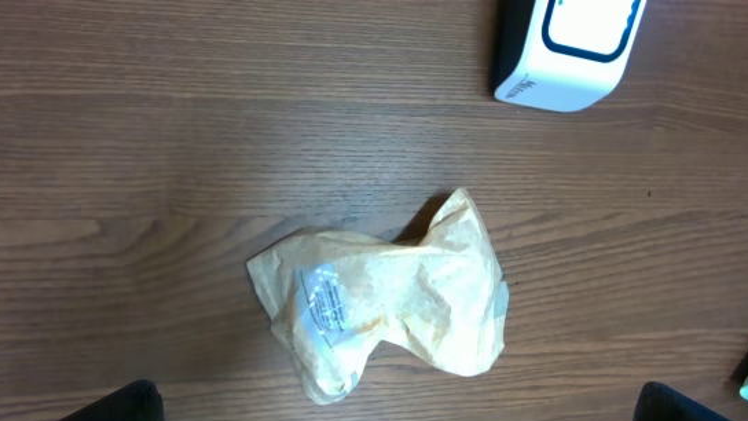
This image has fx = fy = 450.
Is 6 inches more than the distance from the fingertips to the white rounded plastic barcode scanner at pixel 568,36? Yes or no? No
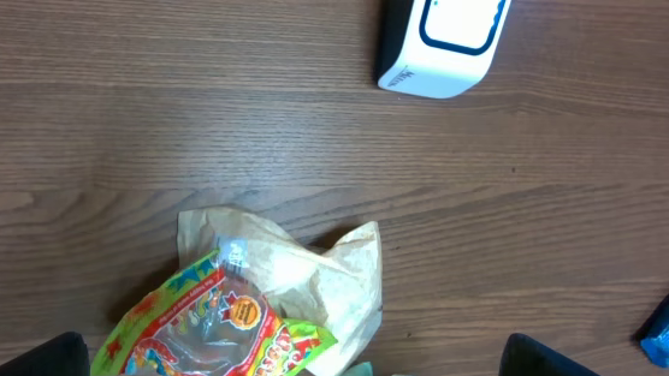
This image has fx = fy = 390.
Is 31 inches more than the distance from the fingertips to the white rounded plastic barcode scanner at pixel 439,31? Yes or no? Yes
